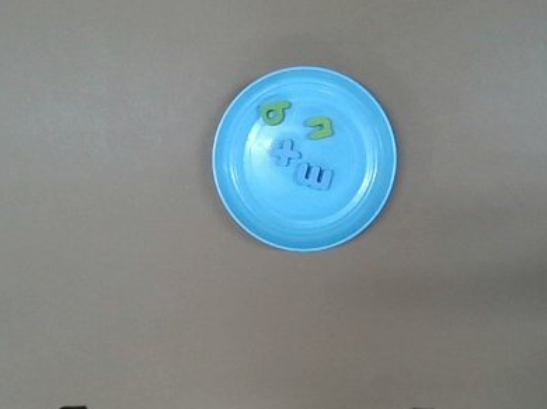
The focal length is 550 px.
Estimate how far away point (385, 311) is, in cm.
63.9
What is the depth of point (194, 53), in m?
0.60
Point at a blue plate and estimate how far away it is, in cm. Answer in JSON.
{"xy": [305, 151], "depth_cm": 60.6}
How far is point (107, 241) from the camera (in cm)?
63.1
